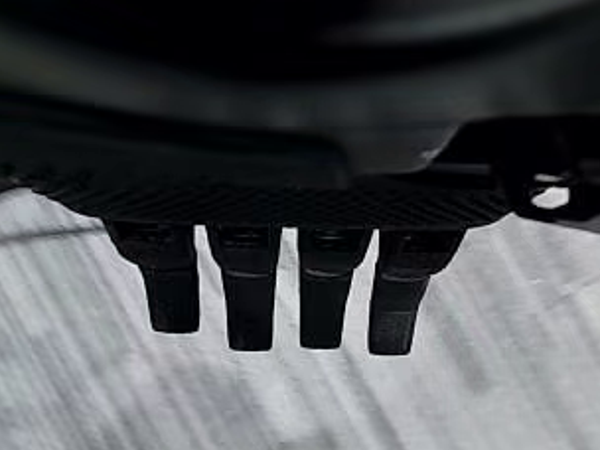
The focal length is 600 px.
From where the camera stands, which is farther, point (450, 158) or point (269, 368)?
point (269, 368)

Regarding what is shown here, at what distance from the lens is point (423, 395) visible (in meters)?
0.608

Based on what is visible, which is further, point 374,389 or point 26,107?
point 374,389

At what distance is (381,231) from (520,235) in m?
0.595

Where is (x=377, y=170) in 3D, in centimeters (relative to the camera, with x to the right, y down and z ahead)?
(0.9, -0.6, 7.5)

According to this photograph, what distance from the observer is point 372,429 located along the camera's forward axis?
592mm

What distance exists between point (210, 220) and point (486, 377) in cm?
58.8

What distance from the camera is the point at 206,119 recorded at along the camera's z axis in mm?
65

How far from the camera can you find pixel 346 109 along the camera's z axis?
0.065m

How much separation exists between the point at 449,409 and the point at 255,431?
0.205m

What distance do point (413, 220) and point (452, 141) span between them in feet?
0.079

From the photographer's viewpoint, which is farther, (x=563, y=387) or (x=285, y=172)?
(x=563, y=387)

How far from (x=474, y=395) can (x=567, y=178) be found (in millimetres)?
568

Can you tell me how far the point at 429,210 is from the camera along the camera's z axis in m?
0.095

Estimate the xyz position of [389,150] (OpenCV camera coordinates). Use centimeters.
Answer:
(1.0, -0.8, 7.1)

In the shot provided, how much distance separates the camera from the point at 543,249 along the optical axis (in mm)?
667

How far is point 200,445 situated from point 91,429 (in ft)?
0.347

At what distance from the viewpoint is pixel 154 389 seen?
1.898ft

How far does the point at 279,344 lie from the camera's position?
1.990 feet

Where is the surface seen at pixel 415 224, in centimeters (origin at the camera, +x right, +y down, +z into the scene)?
(1.9, 0.0, 10.0)

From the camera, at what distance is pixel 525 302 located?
64.8 cm

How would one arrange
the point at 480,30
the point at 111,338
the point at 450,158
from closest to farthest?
1. the point at 480,30
2. the point at 450,158
3. the point at 111,338

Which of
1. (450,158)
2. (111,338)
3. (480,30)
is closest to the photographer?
(480,30)
